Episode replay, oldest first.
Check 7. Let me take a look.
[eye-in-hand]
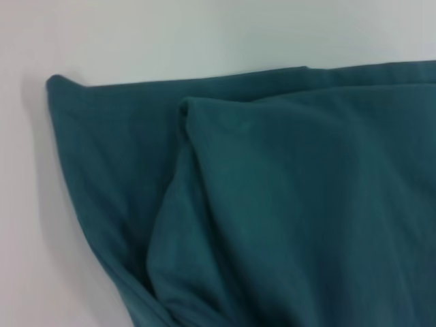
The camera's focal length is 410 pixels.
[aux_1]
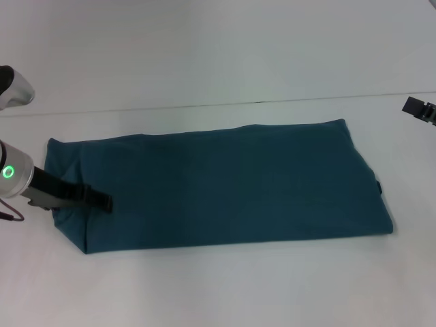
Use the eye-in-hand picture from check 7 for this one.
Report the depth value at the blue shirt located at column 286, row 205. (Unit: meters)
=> 0.219m
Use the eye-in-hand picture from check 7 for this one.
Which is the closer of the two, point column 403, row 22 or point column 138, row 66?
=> point column 138, row 66
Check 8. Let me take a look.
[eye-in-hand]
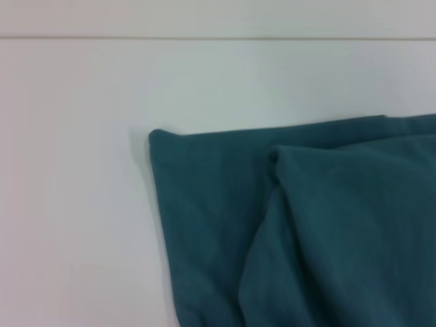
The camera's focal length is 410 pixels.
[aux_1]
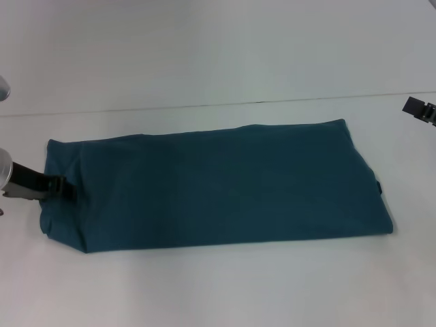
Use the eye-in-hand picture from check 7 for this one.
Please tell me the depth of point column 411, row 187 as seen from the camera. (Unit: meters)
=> 0.274m
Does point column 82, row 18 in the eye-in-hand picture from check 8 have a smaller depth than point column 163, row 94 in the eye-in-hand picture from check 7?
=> no
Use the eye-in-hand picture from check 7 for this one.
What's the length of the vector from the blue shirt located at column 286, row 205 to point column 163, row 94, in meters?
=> 0.097m
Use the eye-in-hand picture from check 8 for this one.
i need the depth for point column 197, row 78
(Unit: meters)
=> 0.289m
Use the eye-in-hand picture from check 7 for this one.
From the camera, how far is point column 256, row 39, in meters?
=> 0.291m
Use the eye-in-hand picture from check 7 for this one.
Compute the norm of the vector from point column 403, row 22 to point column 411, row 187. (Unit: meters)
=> 0.149m
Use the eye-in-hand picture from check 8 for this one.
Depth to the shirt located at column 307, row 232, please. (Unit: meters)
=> 0.218m
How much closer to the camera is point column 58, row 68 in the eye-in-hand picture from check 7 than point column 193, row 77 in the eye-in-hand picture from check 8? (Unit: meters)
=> 0.047m
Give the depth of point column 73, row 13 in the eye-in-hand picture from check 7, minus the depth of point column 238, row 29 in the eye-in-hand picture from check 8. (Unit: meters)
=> -0.060m
